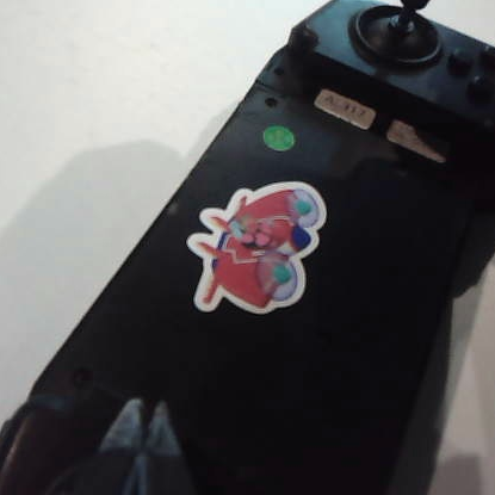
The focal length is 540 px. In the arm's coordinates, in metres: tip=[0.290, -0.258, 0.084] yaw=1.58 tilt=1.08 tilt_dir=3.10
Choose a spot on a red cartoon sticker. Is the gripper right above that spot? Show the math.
Red cartoon sticker: pixel (259, 247)
Going straight down, the gripper lands at: (140, 470)
Error right in the picture: about 0.028 m
Error up in the picture: about 0.052 m
Picture right, in the arm's axes = (cos(yaw), sin(yaw)) = (cos(1.58), sin(1.58)) = (-0.009, 1.000)
Picture up, in the arm's axes = (-sin(yaw), cos(yaw)) = (-1.000, -0.009)
Move = error right * picture right + error up * picture up = 0.028 * (-0.009, 1.000) + 0.052 * (-1.000, -0.009) = (-0.052, 0.028) m
Target = tip + move = (0.290, -0.258) + (-0.052, 0.028) = (0.238, -0.230) m
Length of the move = sqrt((-0.052)^2 + 0.028^2) = 0.059 m
Lined up (within 0.02 m)? 0.059 >= 0.02, so no
